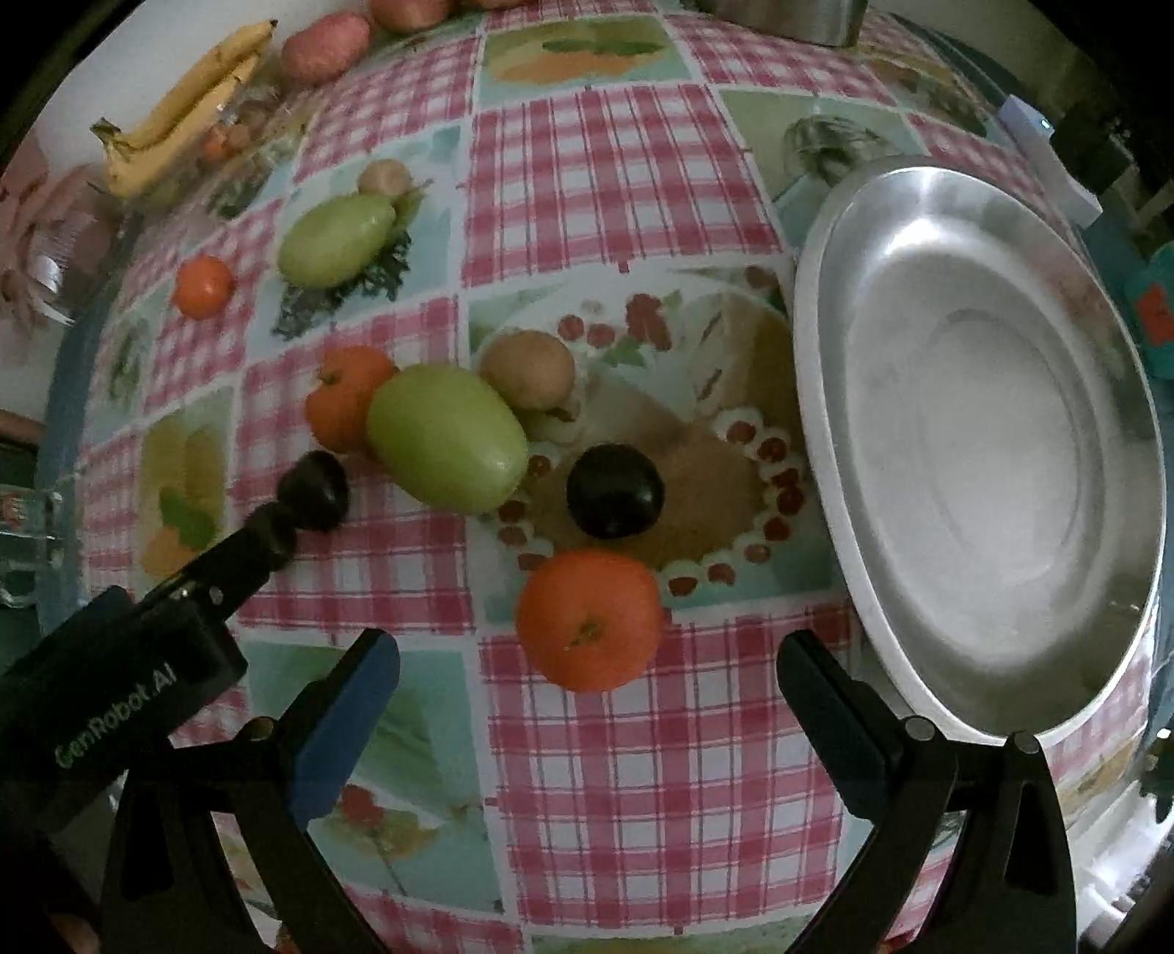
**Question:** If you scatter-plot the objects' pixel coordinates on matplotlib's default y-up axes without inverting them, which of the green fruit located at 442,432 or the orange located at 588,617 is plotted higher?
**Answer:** The orange.

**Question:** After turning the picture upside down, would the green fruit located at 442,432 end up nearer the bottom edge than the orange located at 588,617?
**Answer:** Yes.

